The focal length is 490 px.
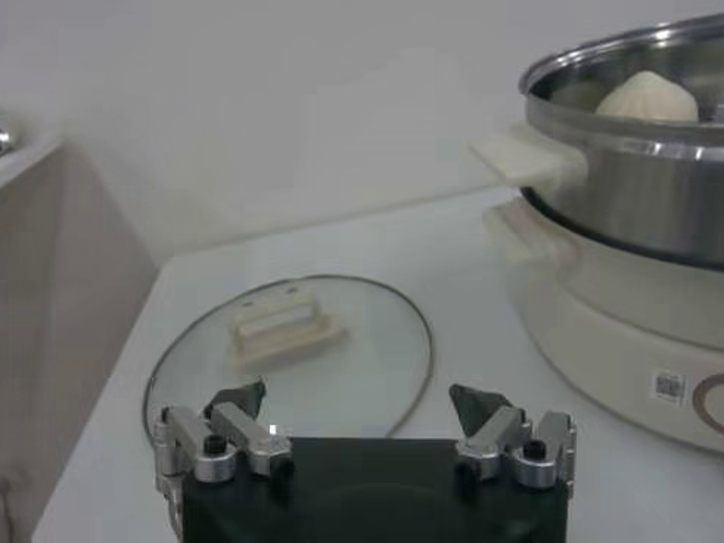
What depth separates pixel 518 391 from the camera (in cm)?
39.5

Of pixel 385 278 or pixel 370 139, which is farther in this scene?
pixel 370 139

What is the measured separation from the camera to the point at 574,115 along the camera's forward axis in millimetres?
273

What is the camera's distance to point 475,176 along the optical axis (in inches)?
27.49

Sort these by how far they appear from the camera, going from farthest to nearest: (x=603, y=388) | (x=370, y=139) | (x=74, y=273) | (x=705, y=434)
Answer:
1. (x=74, y=273)
2. (x=370, y=139)
3. (x=603, y=388)
4. (x=705, y=434)

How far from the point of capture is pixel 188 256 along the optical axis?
0.697 m

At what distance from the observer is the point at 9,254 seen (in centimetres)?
68.4

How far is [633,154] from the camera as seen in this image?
0.251 meters

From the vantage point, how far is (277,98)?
2.013 ft

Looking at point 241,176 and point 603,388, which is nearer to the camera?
point 603,388

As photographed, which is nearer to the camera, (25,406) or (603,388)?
(603,388)

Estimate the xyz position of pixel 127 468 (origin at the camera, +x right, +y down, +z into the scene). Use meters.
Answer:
(-0.194, 0.162, 0.390)

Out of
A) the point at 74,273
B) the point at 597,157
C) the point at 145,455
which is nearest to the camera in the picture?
the point at 597,157

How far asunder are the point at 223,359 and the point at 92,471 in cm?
14.7

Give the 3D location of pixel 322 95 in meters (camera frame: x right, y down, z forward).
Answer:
(-0.051, -0.224, 0.617)

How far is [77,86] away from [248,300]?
13.39 inches

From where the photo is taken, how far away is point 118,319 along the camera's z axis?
76.3 cm

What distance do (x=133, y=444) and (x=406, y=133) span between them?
0.488 meters

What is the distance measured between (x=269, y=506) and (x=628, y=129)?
240 millimetres

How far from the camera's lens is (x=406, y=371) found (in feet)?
1.415

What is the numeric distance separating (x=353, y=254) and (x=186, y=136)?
0.268 metres

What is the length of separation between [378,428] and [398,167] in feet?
1.315

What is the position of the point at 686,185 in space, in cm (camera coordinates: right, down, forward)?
(15.7, -4.2, 23.9)
